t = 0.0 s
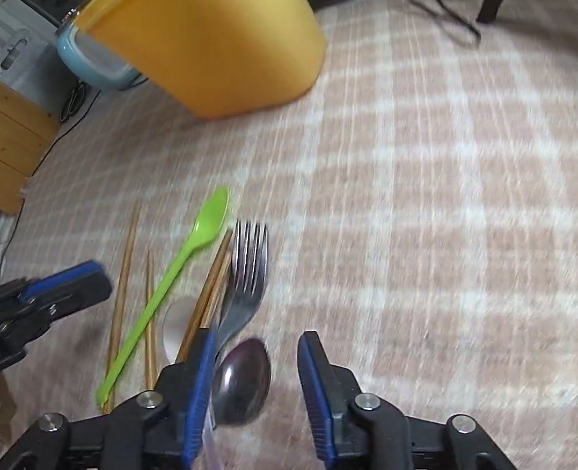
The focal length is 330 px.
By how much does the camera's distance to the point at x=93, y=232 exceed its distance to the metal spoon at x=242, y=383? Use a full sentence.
The depth of the point at x=93, y=232 exceeds that of the metal spoon at x=242, y=383 by 13.9 cm.
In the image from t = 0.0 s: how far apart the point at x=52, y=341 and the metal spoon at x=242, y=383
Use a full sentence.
A string stretched from the point at x=52, y=341 to the metal spoon at x=242, y=383 would measure 23.9 cm.
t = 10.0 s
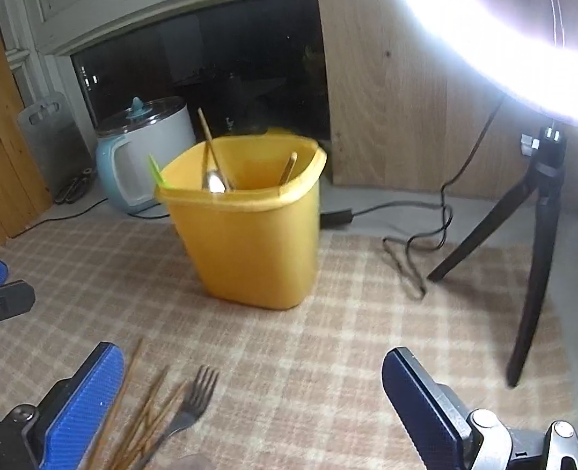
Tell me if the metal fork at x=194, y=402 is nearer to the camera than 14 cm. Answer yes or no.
No
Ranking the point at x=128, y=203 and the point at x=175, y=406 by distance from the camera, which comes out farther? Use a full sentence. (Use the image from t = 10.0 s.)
In terms of distance to the camera, between the point at x=128, y=203 and the point at x=175, y=406 the larger belongs to the point at x=128, y=203.
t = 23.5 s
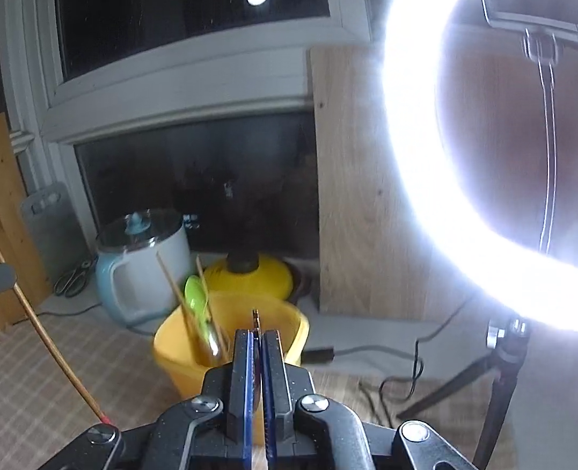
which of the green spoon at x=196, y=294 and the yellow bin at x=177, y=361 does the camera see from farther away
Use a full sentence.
Between the green spoon at x=196, y=294 and the yellow bin at x=177, y=361, the greater distance from the camera belongs to the green spoon.
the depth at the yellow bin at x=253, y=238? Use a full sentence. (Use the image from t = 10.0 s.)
Seen from the camera, the yellow bin at x=253, y=238 lies at a depth of 26.4 cm.
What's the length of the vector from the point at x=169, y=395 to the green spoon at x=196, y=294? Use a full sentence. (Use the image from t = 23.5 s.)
The distance separating the point at x=169, y=395 and the green spoon at x=196, y=294 is roughly 16.8 cm.
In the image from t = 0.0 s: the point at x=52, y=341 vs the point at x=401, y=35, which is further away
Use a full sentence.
Between the point at x=52, y=341 and the point at x=401, y=35, the object deeper in the scene is the point at x=52, y=341.
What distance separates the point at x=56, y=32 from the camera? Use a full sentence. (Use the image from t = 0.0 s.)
Relative to the camera, the point at x=56, y=32 sits at a depth of 32.4 cm.
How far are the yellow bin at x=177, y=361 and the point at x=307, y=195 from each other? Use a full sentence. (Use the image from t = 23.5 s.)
Taking depth into account, the yellow bin at x=177, y=361 and the point at x=307, y=195 are 39.9 cm apart.
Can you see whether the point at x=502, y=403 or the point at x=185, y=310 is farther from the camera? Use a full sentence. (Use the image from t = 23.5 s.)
Comparing how far the point at x=502, y=403 and the point at x=185, y=310 are from the camera, the farther is the point at x=185, y=310.
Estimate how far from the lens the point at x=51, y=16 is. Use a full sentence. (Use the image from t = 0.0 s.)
In camera coordinates, the point at x=51, y=16 has a depth of 48.4 cm.
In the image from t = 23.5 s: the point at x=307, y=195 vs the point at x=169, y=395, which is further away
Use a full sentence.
From the camera's viewpoint, the farther of the point at x=307, y=195 and the point at x=169, y=395 is the point at x=307, y=195.
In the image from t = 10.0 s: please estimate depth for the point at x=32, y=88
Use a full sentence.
The point at x=32, y=88 is at a depth of 54.7 cm.
